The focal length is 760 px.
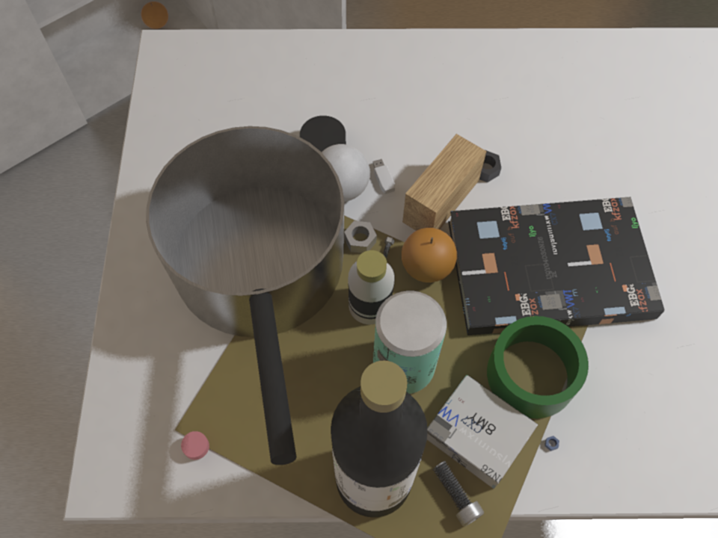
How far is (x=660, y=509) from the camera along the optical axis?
0.752m

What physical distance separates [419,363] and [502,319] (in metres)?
0.143

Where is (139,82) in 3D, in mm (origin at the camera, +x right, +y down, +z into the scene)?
(-285, -243, 992)

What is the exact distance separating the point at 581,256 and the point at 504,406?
201 millimetres

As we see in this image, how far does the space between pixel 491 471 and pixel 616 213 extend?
0.338 m

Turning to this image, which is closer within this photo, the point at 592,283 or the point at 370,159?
the point at 592,283

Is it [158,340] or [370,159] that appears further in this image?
[370,159]

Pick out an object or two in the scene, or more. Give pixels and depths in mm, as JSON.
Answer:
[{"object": "block", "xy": [443, 184], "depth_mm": 848}, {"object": "can", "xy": [410, 335], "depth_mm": 701}]

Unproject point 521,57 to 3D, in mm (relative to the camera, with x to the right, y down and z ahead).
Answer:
(216, -281, 1014)

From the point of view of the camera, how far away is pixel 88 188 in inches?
72.60

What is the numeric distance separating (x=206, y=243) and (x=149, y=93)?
0.244 m

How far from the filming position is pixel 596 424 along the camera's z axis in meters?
0.790

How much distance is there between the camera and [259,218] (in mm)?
893

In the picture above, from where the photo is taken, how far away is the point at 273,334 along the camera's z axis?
70.2cm

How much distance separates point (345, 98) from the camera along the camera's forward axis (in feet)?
3.221

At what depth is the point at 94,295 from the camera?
67.56 inches

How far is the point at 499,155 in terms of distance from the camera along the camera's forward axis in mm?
943
